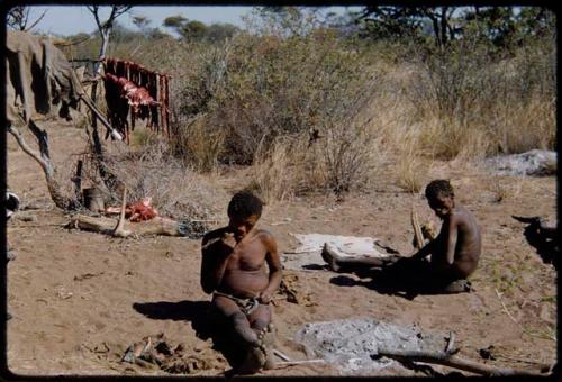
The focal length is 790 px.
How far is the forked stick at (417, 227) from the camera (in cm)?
699.6
